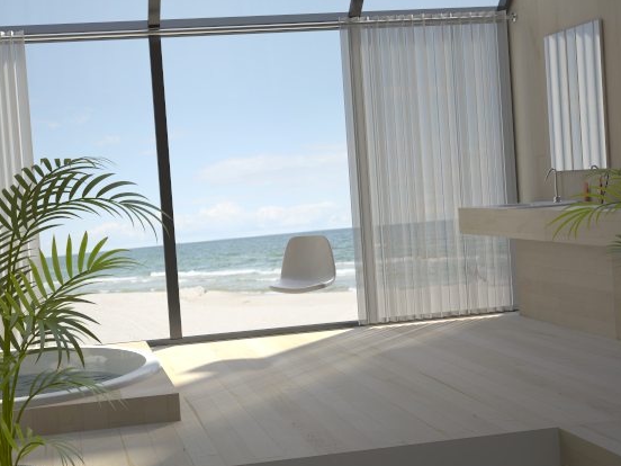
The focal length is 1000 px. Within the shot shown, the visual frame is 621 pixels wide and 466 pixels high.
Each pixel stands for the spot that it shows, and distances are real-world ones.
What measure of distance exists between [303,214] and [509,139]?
10.1m

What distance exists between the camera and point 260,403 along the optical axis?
469 cm

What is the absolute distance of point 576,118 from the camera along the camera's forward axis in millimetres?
6285

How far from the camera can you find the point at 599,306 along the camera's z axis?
6.00 meters

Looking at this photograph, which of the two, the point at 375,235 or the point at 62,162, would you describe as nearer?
the point at 375,235

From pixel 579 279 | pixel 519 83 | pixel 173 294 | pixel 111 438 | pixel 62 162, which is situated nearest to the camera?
pixel 111 438

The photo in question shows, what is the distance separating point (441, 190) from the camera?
22.6 ft

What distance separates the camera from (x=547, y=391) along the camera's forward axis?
4.64 metres

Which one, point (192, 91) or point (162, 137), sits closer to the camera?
point (162, 137)

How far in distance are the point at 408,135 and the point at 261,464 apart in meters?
3.59

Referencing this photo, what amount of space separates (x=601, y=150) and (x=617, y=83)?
16.0 inches

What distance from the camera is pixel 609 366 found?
16.8 feet

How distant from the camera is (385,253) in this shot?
22.6 ft

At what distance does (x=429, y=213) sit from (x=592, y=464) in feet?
10.9

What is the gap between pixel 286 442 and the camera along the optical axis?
13.0 ft

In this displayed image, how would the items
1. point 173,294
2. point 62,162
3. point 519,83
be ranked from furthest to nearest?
point 62,162, point 519,83, point 173,294

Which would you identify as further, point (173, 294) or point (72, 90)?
point (72, 90)

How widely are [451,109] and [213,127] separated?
10.3 m

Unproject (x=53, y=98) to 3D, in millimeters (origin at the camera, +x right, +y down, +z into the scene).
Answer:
(-4258, -2230, 16208)

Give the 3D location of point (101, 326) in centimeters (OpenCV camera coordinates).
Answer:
(-352, 158, 1657)

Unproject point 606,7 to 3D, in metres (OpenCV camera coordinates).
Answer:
(1.70, -1.30, 5.91)

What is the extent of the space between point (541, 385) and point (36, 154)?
42.1 feet

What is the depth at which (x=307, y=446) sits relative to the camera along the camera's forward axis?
3.89 meters
